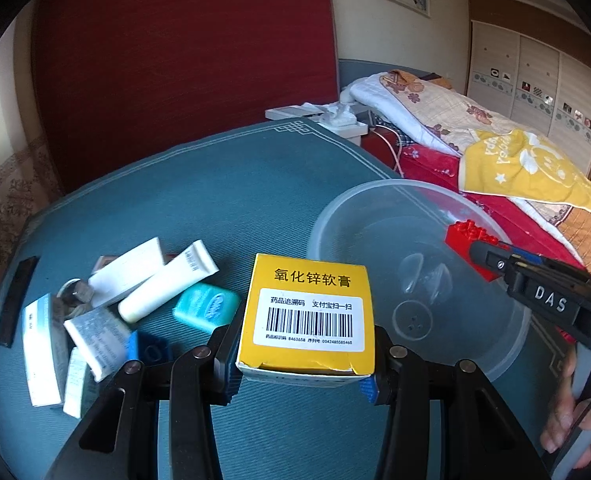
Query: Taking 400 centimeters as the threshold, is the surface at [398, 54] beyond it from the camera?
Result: No.
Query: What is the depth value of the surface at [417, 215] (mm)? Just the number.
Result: 264
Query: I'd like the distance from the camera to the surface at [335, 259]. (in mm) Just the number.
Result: 218
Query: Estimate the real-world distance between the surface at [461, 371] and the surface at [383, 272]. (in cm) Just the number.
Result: 16.4
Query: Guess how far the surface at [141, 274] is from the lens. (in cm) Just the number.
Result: 19.3
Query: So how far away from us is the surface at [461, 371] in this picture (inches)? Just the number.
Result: 2.3
